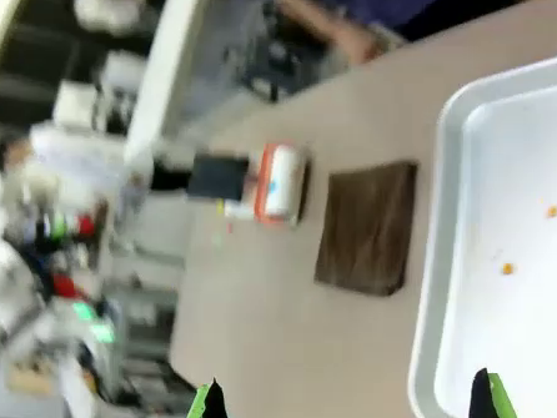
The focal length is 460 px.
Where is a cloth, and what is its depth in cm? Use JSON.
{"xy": [365, 243], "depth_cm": 54.5}
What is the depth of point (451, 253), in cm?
43.5
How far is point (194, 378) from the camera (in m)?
0.94
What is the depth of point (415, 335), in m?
0.46
